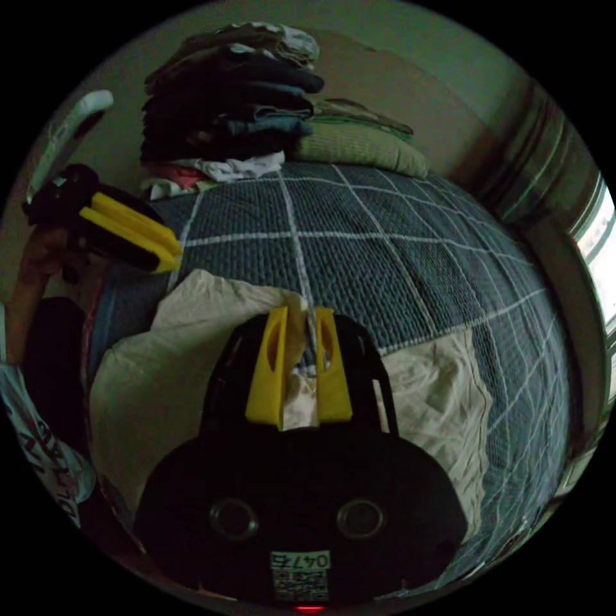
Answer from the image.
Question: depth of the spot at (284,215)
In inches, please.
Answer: 11.3 in.

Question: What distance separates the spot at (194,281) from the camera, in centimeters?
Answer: 19.2 cm.

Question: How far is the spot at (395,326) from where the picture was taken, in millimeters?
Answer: 226 mm.

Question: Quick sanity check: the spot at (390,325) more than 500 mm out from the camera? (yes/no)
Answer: No.

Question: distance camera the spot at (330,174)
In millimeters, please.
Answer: 403 mm.

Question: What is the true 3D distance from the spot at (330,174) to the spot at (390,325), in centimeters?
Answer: 43.0 cm.

